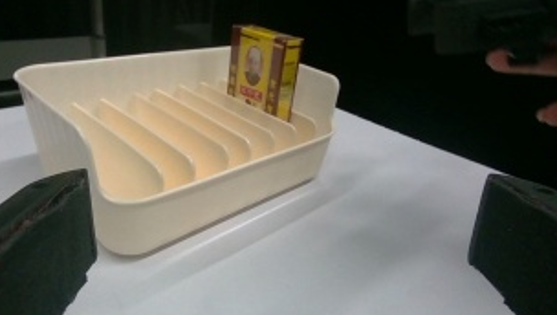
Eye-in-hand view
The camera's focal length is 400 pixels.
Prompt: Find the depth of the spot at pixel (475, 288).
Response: 0.281 m.

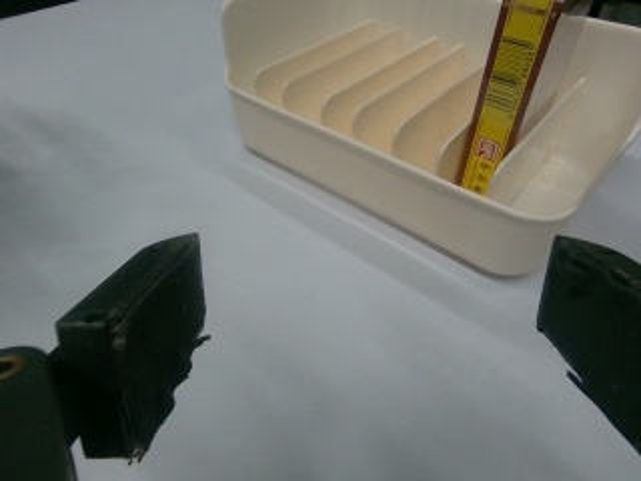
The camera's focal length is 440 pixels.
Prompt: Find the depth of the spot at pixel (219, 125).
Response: 0.340 m.

